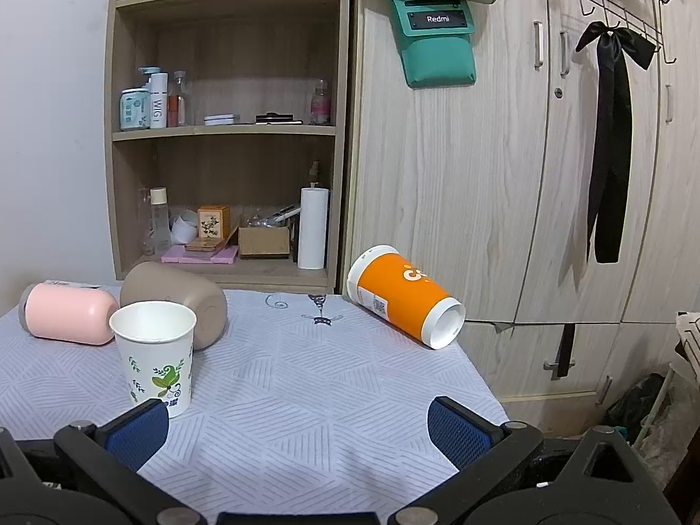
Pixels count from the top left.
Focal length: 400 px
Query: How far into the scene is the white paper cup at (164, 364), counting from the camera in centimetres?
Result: 28.5 centimeters
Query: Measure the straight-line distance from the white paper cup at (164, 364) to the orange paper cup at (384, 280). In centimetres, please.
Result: 27.8 centimeters
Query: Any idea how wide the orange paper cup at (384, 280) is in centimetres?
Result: 6.9 centimeters
